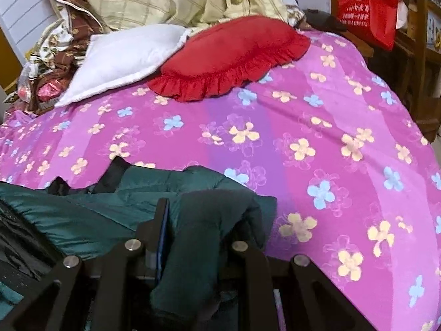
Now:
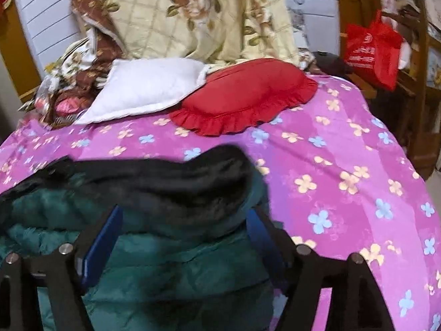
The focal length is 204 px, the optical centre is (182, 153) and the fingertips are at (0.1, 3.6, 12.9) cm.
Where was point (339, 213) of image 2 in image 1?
[343, 184]
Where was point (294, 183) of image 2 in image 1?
[289, 148]
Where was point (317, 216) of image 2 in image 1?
[317, 187]
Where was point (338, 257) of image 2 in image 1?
[343, 238]
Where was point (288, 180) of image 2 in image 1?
[282, 145]
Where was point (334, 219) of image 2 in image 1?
[337, 190]
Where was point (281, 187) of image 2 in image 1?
[274, 153]
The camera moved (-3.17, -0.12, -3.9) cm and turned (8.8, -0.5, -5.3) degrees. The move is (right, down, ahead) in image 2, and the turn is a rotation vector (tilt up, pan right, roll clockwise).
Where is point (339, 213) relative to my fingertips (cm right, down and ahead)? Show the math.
Same point in image 1: (343, 184)
Lens distortion: too large to triangulate
Depth ~ 23.1 cm
Right of the camera ~ 23.7 cm
Down from the camera ~ 9.0 cm
From the fingertips = (right, down, depth) - fingertips = (23.7, 9.0, 23.1) - (0.1, 3.6, 12.9) = (23.6, 5.4, 10.2) cm
Is that point where the fingertips would close? no
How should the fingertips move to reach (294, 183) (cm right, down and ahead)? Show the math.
Same point in image 1: (289, 148)
Lens distortion: too large to triangulate
Depth ~ 29.9 cm
Right of the camera ~ 18.5 cm
Down from the camera ~ 4.8 cm
From the fingertips = (right, down, depth) - fingertips = (18.5, 4.8, 29.9) - (0.1, 3.6, 12.9) = (18.4, 1.2, 17.0) cm
Is that point where the fingertips would close? no
